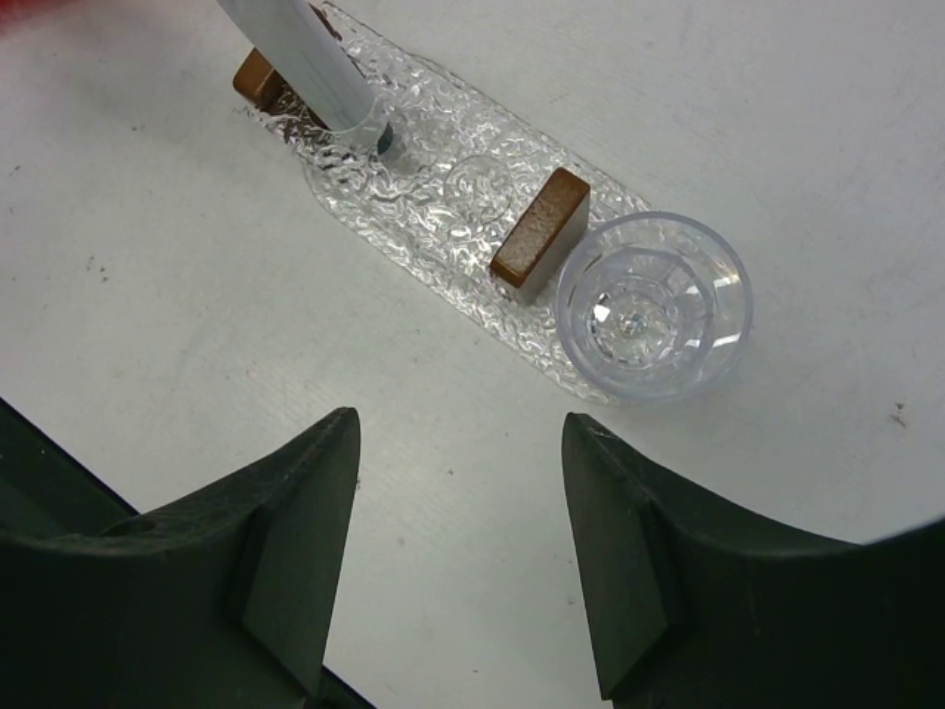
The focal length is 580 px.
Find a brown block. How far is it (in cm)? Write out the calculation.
Pixel: (550, 229)
Endpoints: (510, 283), (583, 182)
Span in pixels = sqrt((583 - 510)^2 + (283 - 182)^2) = 125 px
Actual span ≈ 5.8 cm
Depth = focal length * actual span / span in pixels = 580 * 5.8 / 125 = 26.9 cm
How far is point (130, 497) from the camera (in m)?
0.390
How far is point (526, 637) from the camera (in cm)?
34.1
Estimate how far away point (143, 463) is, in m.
0.390
